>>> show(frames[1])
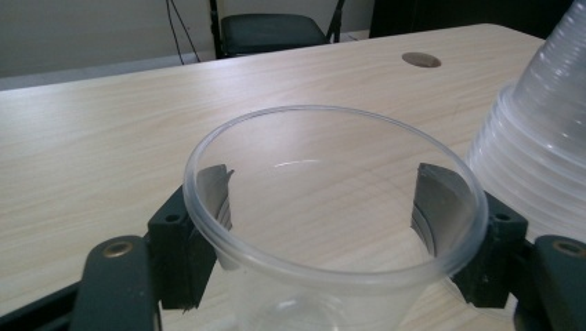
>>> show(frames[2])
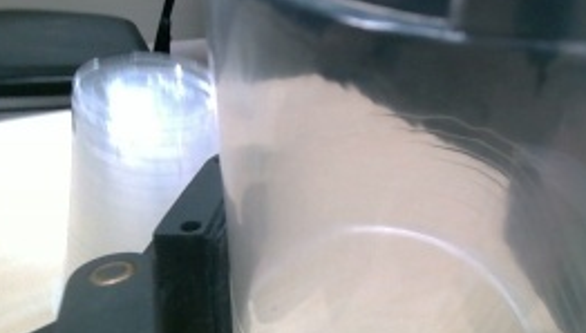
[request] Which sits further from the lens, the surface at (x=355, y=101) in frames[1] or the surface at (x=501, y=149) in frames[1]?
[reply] The surface at (x=355, y=101) in frames[1]
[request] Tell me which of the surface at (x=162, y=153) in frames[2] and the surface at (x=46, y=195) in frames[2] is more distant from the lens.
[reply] The surface at (x=46, y=195) in frames[2]
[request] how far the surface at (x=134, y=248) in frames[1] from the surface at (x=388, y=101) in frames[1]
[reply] Roughly 278mm
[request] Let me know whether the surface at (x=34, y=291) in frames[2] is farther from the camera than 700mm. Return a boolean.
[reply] False
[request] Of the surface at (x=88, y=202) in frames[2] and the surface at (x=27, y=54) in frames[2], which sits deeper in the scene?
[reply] The surface at (x=27, y=54) in frames[2]
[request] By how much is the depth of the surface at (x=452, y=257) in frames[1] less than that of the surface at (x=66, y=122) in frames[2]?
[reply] 405mm
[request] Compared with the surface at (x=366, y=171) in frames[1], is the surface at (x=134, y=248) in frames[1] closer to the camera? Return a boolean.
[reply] True
